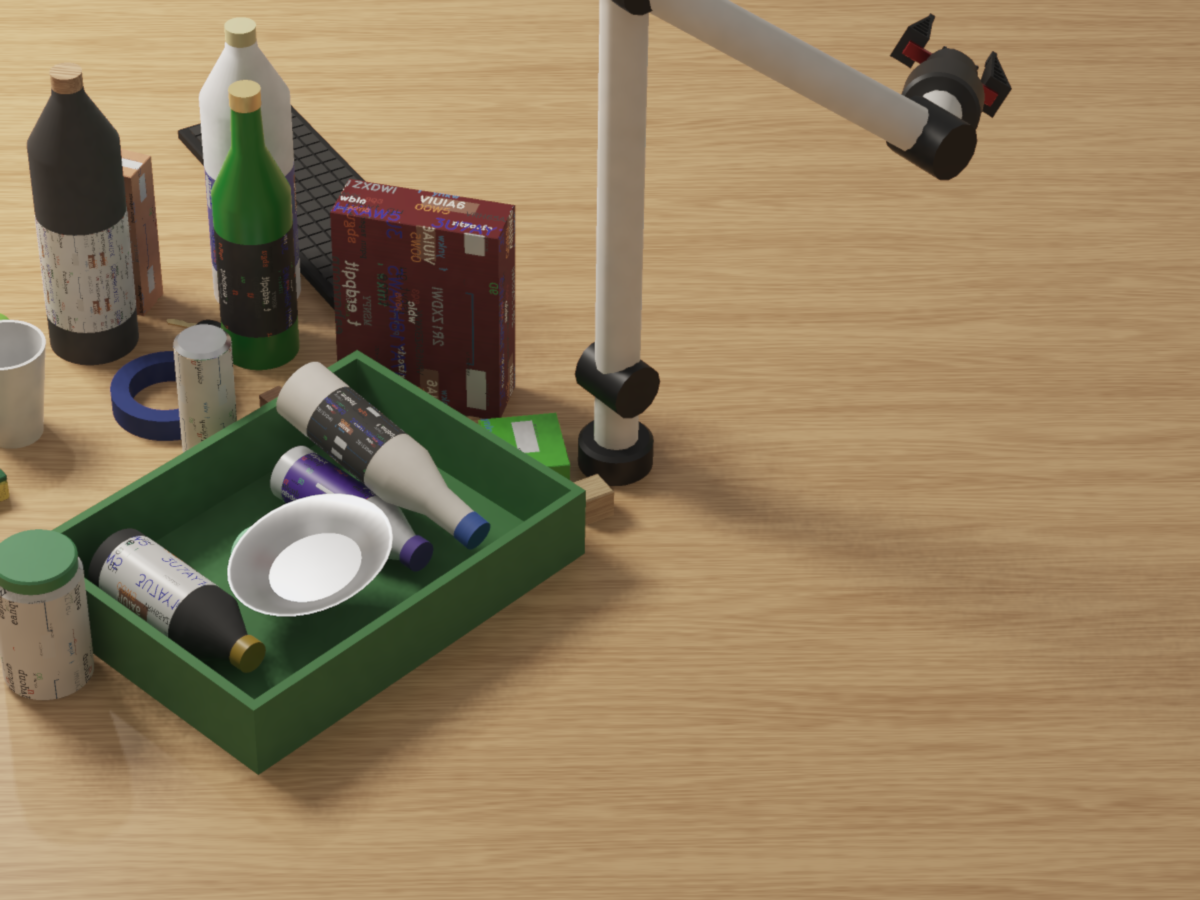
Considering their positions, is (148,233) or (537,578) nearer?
(537,578)

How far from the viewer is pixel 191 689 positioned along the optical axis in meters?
2.629

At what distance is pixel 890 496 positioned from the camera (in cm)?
291.6

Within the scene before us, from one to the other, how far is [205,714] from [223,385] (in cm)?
37.6

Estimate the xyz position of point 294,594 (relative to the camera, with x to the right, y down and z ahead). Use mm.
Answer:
(-267, 126, 2714)

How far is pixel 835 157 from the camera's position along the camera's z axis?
3.364 meters

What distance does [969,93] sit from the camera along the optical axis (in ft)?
9.039

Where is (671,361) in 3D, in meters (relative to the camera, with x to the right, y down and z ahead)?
(0.071, -0.088, 3.074)

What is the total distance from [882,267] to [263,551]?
0.792 m

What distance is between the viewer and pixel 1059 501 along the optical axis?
2.914 m

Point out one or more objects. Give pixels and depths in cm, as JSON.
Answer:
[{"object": "cube", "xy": [597, 498], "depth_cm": 286.2}, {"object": "can", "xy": [204, 382], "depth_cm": 286.6}]

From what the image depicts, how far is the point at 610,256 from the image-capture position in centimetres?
277.1

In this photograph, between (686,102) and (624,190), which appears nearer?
(624,190)

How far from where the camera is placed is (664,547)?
2854 mm

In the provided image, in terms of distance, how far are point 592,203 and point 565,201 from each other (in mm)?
29

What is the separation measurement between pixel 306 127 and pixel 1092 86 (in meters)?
0.881

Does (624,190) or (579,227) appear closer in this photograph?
(624,190)

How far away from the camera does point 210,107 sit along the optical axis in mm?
2986
